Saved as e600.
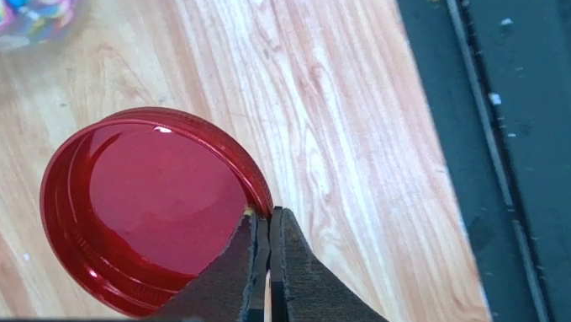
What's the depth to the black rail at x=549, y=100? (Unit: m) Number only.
0.332

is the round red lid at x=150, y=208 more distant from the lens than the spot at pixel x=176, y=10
No

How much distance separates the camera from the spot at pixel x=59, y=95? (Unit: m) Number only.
0.302

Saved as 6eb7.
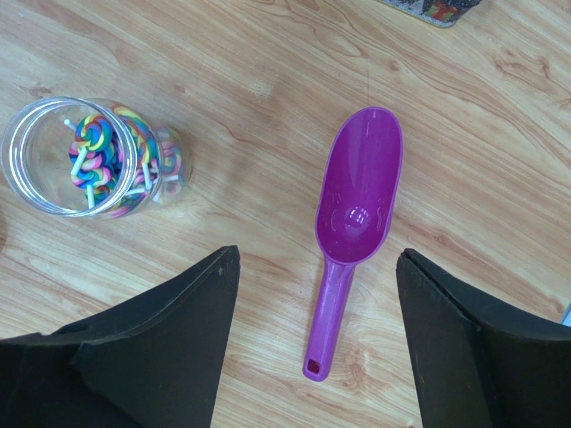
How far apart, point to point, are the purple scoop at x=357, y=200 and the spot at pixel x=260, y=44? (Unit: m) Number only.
0.155

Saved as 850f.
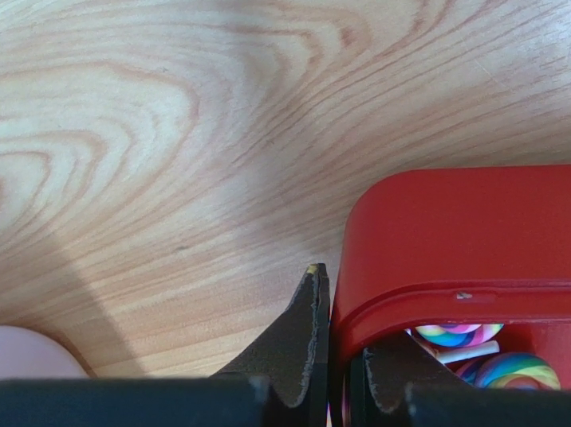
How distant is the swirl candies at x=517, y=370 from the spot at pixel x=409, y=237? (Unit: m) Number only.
0.069

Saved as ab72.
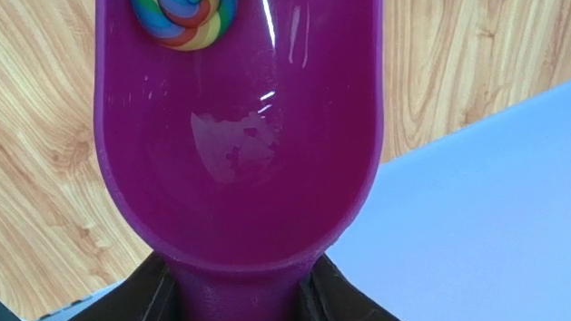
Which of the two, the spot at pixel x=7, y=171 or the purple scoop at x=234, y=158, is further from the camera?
spot at pixel x=7, y=171

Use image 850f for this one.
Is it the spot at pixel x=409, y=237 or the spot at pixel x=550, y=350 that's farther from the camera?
spot at pixel x=550, y=350

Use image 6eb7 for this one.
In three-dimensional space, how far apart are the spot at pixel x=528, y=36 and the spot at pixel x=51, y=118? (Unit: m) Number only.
0.380

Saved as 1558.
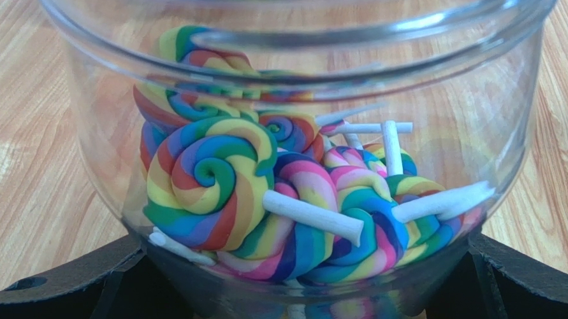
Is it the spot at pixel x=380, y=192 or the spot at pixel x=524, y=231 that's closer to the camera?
spot at pixel x=380, y=192

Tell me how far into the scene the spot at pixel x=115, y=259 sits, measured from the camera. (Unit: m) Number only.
0.092

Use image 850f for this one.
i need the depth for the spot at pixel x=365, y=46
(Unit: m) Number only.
0.131

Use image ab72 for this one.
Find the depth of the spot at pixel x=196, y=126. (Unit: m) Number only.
0.130

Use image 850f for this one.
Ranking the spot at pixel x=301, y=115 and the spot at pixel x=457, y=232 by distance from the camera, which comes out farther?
spot at pixel x=301, y=115

